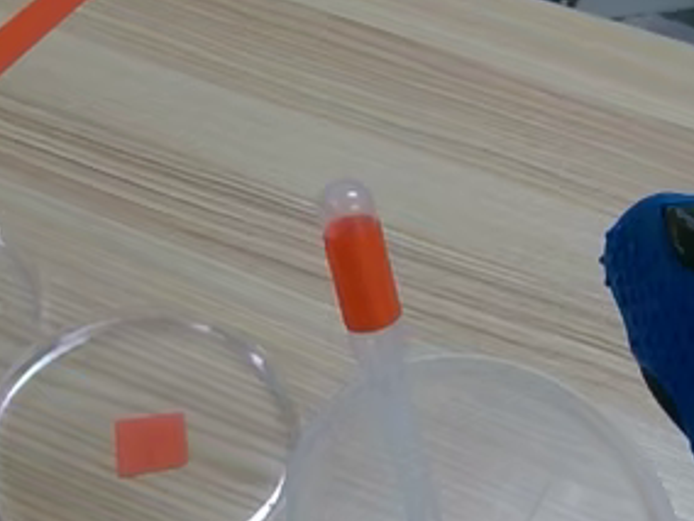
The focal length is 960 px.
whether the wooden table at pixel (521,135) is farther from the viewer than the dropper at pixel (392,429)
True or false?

True.

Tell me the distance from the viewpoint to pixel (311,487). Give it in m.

~0.195 meters.

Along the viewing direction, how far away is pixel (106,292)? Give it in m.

~0.330 meters.

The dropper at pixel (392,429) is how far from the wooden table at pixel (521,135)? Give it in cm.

~23.7 centimeters.

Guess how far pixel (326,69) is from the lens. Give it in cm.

~43.5 centimeters.

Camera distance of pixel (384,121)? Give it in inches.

~16.4 inches.

